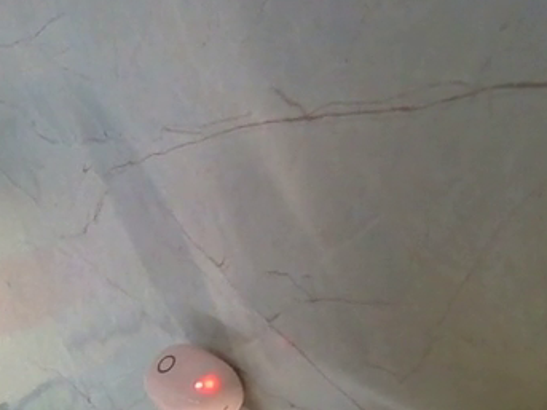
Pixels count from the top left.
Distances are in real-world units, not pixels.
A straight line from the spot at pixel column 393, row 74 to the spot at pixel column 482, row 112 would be 1.3 cm long.
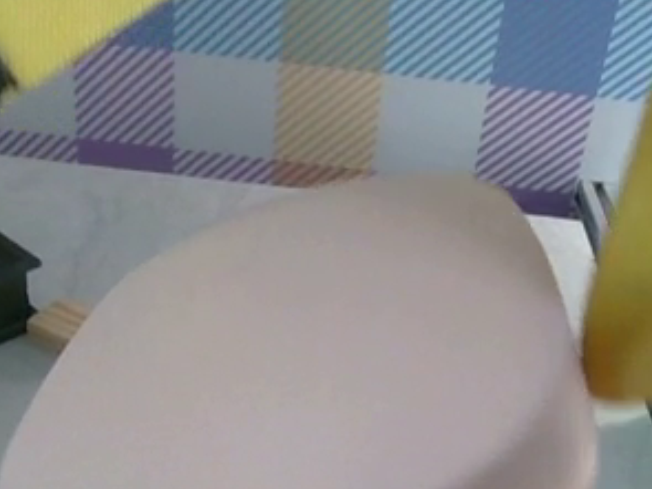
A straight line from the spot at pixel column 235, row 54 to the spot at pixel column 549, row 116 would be 26.6 cm long.
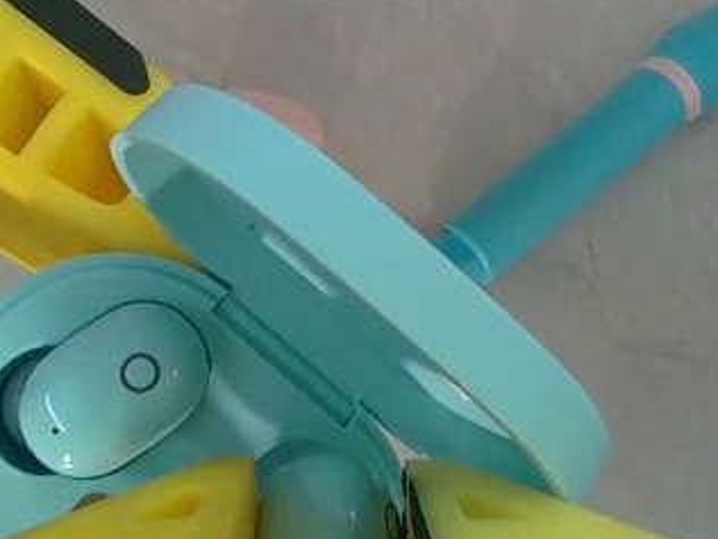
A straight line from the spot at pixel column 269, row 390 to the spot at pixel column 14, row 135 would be 4.6 cm long.
